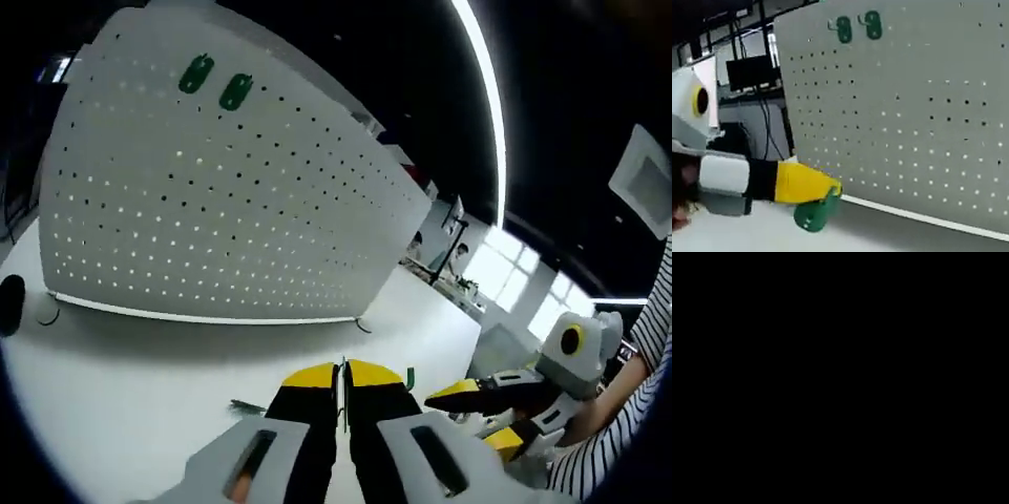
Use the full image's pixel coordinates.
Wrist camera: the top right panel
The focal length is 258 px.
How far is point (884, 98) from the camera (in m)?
0.373
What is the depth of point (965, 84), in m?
0.285
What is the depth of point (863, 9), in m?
0.327
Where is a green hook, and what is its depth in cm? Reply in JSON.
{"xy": [813, 216], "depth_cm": 17.8}
